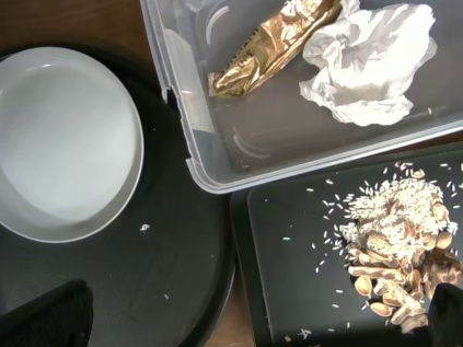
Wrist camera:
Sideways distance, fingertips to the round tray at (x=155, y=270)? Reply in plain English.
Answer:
Roughly 0.103 m to the left.
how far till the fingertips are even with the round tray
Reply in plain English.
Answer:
0.207 m in the pointing direction.
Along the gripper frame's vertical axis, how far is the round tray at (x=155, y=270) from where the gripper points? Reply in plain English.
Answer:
It's 0.167 m down in the gripper's frame.
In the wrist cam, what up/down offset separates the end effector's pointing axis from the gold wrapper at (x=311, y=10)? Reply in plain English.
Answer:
Jog 0.070 m up.
